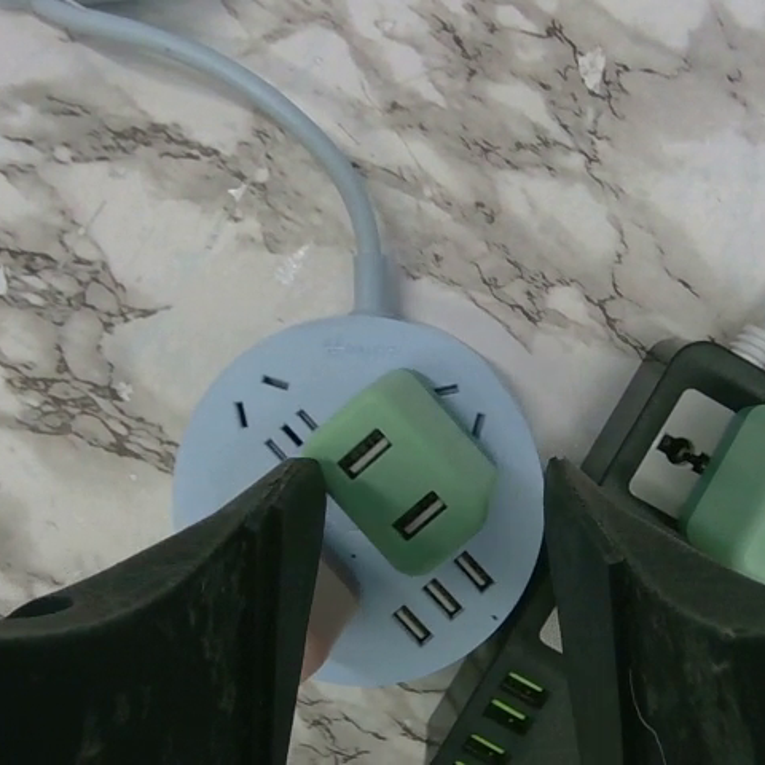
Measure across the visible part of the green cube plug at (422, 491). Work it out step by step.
Physical size ≈ 3.9 cm
Edges: (349, 402), (464, 542)
Size in the image = sqrt((464 - 349)^2 + (542 - 402)^2) = 181 px
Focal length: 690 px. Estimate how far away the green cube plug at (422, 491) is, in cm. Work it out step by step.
Distance from the camera = focal length * physical size / size in the image = 690 * 3.9 / 181 = 14.9 cm
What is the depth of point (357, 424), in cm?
14.8
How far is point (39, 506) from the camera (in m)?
0.23
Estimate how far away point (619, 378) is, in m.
0.22
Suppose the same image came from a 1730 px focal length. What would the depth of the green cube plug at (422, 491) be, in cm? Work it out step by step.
Distance from the camera = focal length * physical size / size in the image = 1730 * 3.9 / 181 = 37.3 cm
